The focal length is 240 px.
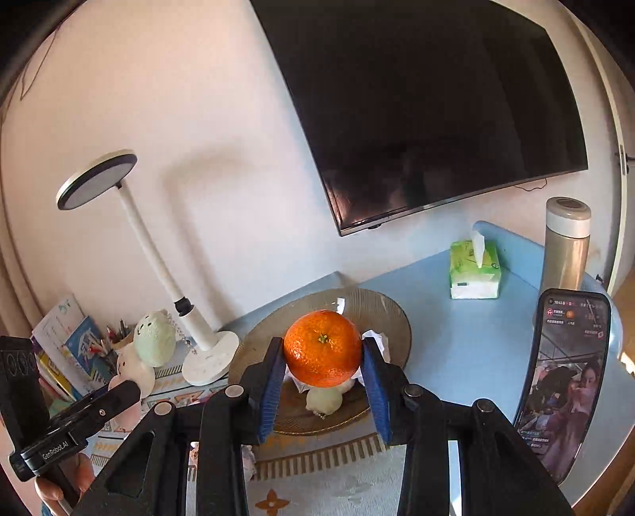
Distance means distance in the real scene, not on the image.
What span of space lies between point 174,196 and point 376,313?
1.501 feet

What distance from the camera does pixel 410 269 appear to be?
1.784ft

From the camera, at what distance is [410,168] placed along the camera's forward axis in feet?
1.191

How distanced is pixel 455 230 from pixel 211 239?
574 millimetres

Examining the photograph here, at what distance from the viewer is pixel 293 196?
46.3 centimetres

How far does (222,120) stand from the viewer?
0.373 meters

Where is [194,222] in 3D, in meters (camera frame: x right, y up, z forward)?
(-0.264, 0.124, 0.454)

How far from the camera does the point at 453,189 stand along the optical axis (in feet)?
1.264

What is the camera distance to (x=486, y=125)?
330mm

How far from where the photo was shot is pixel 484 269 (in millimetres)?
355

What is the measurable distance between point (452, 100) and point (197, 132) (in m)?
0.492

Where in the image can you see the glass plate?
(393, 318)

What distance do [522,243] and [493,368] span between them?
25.4cm

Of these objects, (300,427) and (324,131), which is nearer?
(300,427)

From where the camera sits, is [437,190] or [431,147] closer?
[431,147]

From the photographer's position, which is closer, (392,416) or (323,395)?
(392,416)

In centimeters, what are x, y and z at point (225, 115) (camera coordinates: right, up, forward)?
(-18.5, 32.2, 36.9)

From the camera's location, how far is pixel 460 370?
0.283 meters

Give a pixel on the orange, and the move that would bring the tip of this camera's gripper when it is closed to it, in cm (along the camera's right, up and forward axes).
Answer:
(322,348), offset (0.0, 0.6, -1.9)
